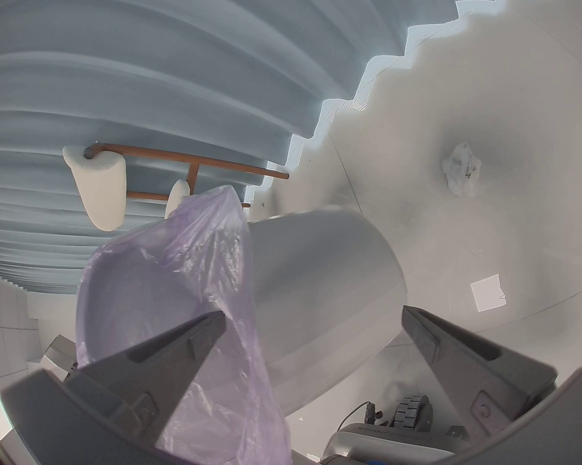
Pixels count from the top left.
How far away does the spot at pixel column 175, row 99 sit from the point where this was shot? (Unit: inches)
roughly 18.3 in
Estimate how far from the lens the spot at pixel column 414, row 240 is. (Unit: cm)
roughly 43.6 cm
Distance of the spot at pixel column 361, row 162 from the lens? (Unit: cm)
roughly 55.7 cm
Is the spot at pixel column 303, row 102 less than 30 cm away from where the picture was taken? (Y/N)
N
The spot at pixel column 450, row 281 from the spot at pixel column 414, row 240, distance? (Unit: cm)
roughly 13.7 cm
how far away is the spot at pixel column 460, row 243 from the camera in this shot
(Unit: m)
roughly 0.347 m
